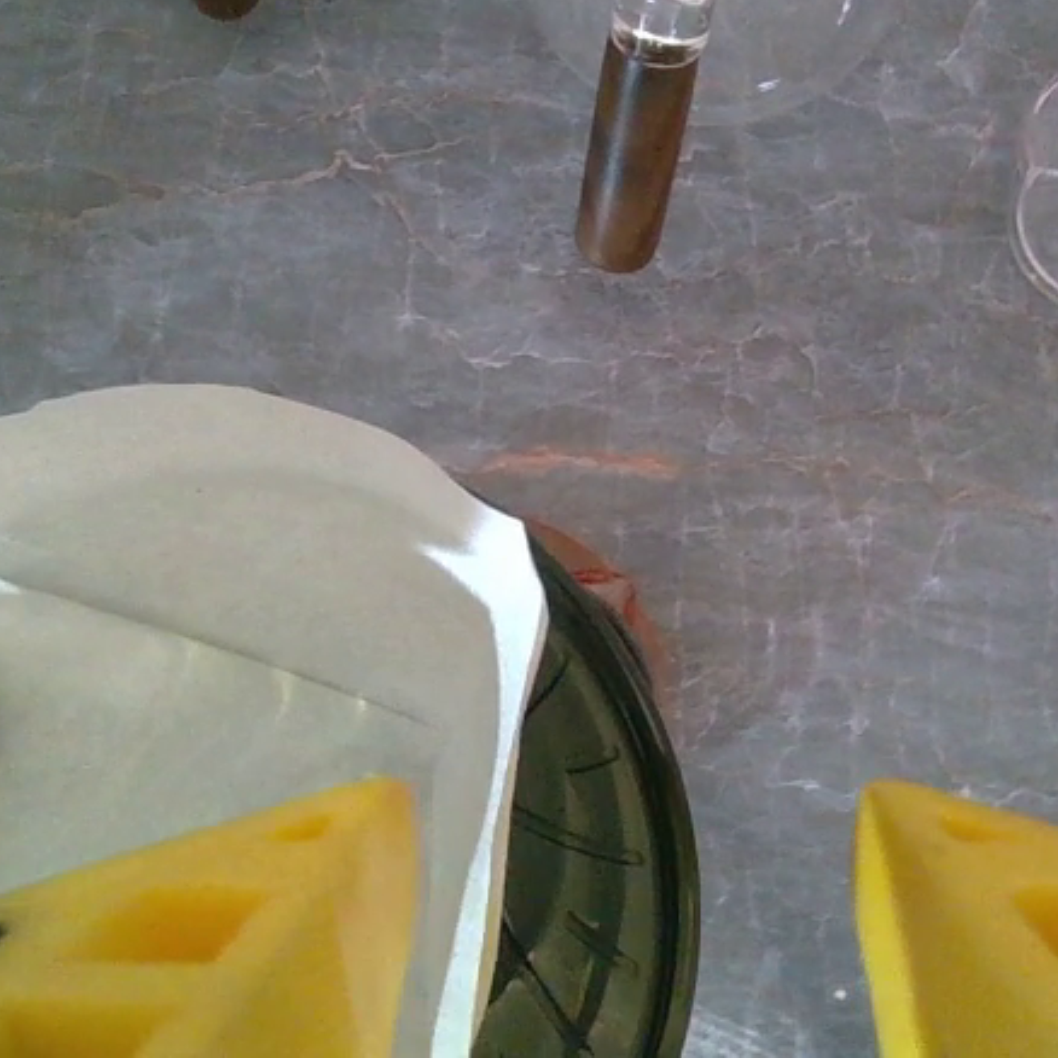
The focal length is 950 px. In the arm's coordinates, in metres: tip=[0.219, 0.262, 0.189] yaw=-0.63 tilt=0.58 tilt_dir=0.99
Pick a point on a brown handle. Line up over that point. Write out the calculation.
Brown handle: pixel (636, 141)
Going straight down, the gripper lands at: (654, 674)
Error right in the image ≈ -0.004 m
Error up in the image ≈ 0.124 m
Image right, in the arm's axes = (cos(yaw), sin(yaw)) = (cos(-0.63), sin(-0.63)) = (0.808, -0.589)
Image up, in the arm's axes = (-sin(yaw), cos(yaw)) = (0.589, 0.808)
Move = error right × image right + error up × image up = -0.004 × (0.808, -0.589) + 0.124 × (0.589, 0.808) = (0.070, 0.103) m
Target = tip + move = (0.219, 0.262) + (0.070, 0.103) = (0.289, 0.365) m
Length of the move = √(0.070² + 0.103²) = 0.125 m
Already lined up (within 0.02 m)? 0.125 ≥ 0.02, so no
